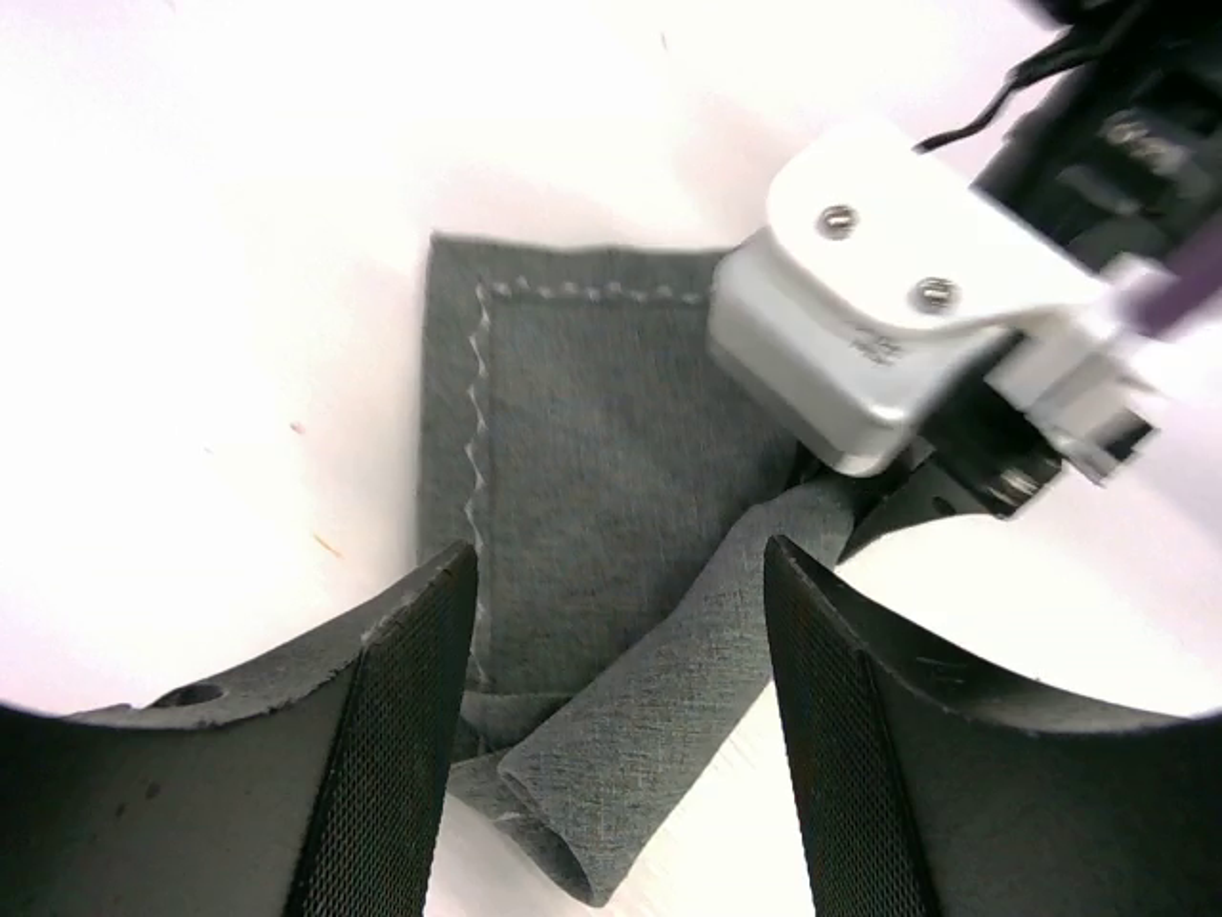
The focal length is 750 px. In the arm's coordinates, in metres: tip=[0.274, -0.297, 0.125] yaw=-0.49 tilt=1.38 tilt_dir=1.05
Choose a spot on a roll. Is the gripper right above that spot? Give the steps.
Roll: at (669, 707)
Spot straight below the gripper: (561, 679)
Gap right in the picture ≈ 0.028 m
Gap up in the picture ≈ -0.014 m
Picture right, in the arm's axes = (cos(yaw), sin(yaw)) = (cos(-0.49), sin(-0.49)) = (0.882, -0.471)
Picture up, in the arm's axes = (-sin(yaw), cos(yaw)) = (0.471, 0.882)
Move = gap right * picture right + gap up * picture up = 0.028 * (0.882, -0.471) + (-0.014) * (0.471, 0.882) = (0.018, -0.026) m
Target = tip + move = (0.274, -0.297) + (0.018, -0.026) = (0.292, -0.323) m
Length of the move = sqrt(0.018^2 + (-0.026)^2) = 0.032 m
Lined up (within 0.02 m)? 0.032 >= 0.02, so no
